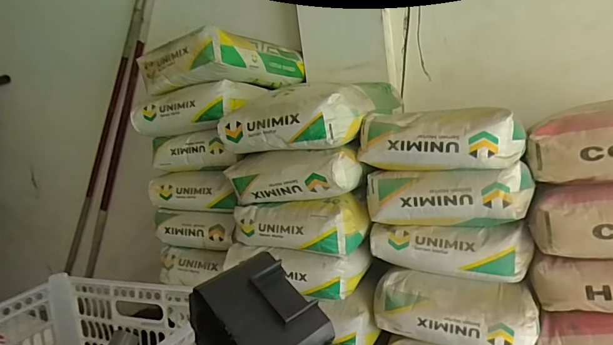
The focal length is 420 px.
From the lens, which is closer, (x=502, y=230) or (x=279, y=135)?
(x=502, y=230)

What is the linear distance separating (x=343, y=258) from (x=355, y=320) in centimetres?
15.1

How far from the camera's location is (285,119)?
100.2cm

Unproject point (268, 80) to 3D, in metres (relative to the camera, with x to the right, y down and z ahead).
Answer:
(-0.127, -0.307, 1.411)

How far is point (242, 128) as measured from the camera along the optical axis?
1.070 m

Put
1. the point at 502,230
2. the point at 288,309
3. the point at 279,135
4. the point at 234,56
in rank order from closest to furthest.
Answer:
the point at 288,309 → the point at 502,230 → the point at 279,135 → the point at 234,56

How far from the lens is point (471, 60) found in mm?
1396

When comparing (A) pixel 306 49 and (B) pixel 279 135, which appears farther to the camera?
(A) pixel 306 49

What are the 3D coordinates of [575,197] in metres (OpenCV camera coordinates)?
(0.551, 0.052, 0.865)

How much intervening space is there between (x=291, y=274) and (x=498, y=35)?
1.011 m

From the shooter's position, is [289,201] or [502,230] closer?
[502,230]

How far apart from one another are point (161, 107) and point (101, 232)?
1.452 metres

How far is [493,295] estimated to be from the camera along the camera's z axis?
0.924 metres

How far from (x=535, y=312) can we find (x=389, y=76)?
0.861 metres

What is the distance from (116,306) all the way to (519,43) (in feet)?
4.522

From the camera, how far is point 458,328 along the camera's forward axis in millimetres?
913

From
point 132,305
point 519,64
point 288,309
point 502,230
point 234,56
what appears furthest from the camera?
point 519,64

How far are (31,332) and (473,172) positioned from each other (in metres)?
0.811

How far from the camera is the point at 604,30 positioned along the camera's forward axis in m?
1.280

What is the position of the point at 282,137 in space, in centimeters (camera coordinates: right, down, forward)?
(-5.8, -8.6, 102.2)

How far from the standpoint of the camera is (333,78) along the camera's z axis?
1444mm

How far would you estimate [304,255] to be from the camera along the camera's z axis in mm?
1054

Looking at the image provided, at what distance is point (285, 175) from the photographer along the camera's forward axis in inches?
40.40
